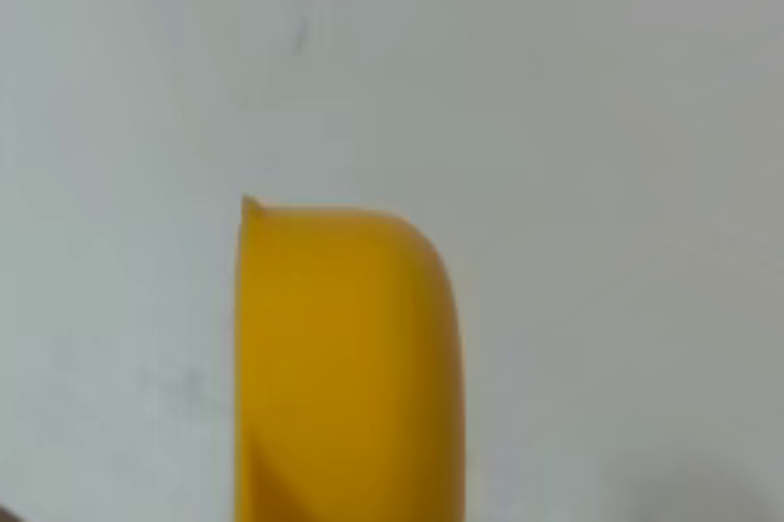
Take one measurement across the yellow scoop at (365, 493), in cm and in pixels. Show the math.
Physical span ≈ 2.0 cm
Edges: (237, 492), (461, 494)
Span in the image = √((461 - 237)² + (494 - 492)²) = 224 px
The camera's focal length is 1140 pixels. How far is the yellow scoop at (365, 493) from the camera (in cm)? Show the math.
Distance = focal length · physical span / span in the image = 1140 · 2.0 / 224 = 10.2 cm
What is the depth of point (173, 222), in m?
0.429
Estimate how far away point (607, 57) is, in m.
0.269
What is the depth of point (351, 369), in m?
0.099
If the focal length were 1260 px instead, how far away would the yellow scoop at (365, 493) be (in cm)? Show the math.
Distance = focal length · physical span / span in the image = 1260 · 2.0 / 224 = 11.2 cm
